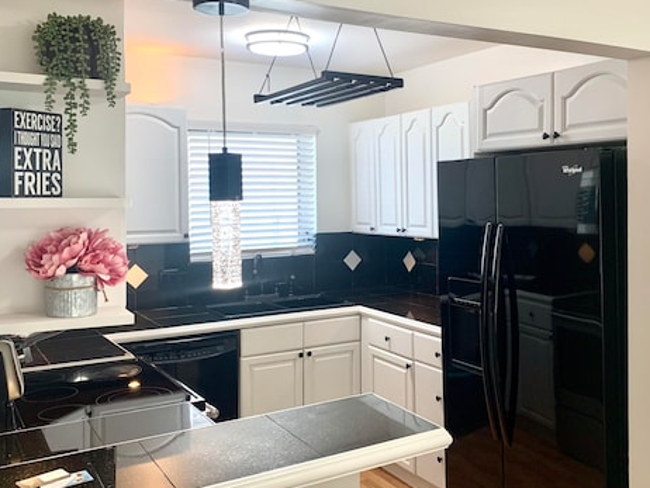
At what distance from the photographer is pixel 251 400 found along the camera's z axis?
3822mm

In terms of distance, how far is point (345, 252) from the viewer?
4771 mm

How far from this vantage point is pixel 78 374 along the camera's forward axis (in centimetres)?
241

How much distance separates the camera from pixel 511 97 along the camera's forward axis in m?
3.02

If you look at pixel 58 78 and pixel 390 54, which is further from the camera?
pixel 390 54

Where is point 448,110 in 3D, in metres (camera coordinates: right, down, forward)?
(0.68, -0.74, 3.68)

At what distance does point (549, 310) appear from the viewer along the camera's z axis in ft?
8.18

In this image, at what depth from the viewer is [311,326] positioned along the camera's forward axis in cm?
396

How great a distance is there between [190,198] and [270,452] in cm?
287

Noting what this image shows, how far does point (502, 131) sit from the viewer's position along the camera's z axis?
122 inches

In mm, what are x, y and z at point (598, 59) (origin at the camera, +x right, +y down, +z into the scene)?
(1185, -797, 2851)

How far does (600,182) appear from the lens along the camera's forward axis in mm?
2224

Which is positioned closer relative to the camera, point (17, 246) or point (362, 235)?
point (17, 246)

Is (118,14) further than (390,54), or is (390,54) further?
(390,54)

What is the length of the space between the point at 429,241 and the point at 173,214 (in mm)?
1681

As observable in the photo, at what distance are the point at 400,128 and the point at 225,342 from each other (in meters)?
1.64

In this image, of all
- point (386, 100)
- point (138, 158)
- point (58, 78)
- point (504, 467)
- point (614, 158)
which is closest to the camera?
point (58, 78)

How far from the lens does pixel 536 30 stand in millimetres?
1727

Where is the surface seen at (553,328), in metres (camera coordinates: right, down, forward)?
(0.85, 0.31, 2.48)

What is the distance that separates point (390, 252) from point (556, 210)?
247 centimetres

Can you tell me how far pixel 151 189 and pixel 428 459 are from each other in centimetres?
208

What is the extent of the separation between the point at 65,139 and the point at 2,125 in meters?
0.20

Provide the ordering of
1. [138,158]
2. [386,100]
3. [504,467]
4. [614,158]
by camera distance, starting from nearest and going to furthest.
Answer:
[614,158], [504,467], [138,158], [386,100]
